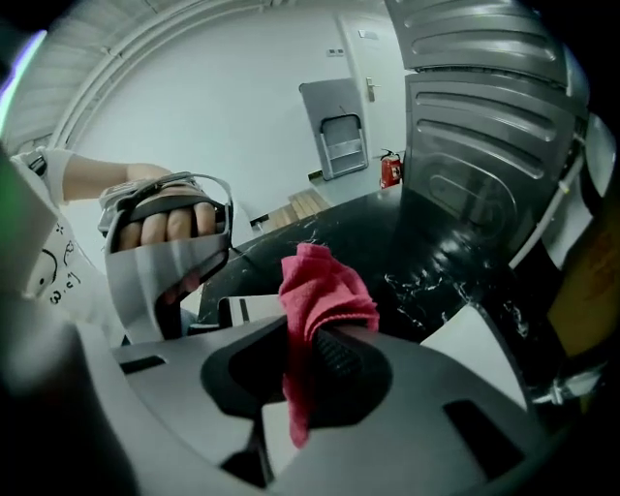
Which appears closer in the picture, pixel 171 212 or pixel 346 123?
pixel 171 212

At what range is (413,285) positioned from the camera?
0.520ft

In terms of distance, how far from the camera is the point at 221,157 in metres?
1.350

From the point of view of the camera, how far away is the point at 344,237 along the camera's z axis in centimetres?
24.7

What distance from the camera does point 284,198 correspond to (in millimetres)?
1862

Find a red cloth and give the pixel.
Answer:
(317,291)

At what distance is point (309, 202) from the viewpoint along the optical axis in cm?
162.3

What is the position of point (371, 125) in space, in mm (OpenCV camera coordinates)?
(903, -1584, 1470)

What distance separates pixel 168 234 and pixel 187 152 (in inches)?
74.69

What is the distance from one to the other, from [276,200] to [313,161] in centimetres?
67.7

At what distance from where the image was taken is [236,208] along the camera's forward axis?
5.080ft

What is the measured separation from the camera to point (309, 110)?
45.12 inches

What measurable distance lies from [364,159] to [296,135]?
2.911 feet

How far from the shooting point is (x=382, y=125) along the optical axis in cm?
148.3

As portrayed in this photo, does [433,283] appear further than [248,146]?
No

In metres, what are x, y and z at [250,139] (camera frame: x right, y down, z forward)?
(-0.556, -1.170, 1.321)

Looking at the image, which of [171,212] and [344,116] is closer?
[171,212]

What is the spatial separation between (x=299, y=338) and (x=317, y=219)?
9.74 inches
